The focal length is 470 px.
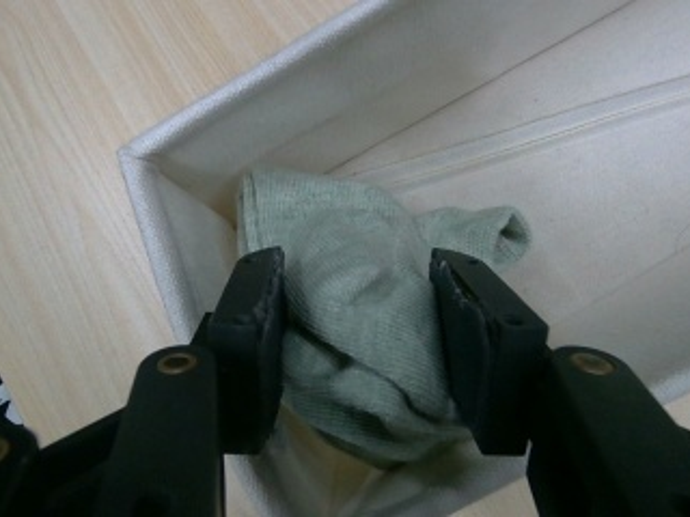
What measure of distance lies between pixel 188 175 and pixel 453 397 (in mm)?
87

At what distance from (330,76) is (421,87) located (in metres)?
0.053

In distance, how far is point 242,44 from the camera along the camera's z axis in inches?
8.48

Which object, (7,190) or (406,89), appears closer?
(406,89)

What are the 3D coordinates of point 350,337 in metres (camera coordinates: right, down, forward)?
(0.001, 0.014, 0.087)

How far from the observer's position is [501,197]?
196mm

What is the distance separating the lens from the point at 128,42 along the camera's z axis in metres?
0.217

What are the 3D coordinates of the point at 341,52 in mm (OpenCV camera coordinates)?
(-1, -50, 114)

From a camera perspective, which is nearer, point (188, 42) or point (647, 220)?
point (647, 220)

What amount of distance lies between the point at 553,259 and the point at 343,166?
0.093 metres

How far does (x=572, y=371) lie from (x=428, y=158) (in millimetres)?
139

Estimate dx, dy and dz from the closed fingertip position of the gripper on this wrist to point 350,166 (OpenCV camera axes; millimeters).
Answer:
(0, -45, 84)

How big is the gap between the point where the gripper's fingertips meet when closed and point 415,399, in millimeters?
34

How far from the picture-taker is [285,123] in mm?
133

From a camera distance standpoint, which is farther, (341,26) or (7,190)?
(7,190)

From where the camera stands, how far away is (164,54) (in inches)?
8.49

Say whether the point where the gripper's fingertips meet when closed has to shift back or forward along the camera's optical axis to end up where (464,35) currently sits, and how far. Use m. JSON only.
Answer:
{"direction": "forward", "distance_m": 0.032}

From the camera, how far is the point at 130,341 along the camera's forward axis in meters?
0.201

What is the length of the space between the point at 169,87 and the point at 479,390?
0.200 metres

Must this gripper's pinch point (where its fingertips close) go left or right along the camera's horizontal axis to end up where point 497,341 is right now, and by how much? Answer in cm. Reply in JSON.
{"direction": "right", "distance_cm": 2.2}

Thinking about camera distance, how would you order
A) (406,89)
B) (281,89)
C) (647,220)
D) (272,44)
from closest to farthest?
(281,89), (406,89), (647,220), (272,44)

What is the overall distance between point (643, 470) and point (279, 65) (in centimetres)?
9.7

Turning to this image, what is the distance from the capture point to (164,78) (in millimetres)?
215

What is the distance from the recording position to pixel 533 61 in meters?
0.200

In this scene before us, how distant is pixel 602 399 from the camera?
6.4 cm

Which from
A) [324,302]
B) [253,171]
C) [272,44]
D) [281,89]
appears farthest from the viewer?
[272,44]

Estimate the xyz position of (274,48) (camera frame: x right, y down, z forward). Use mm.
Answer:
(-33, -97, 215)
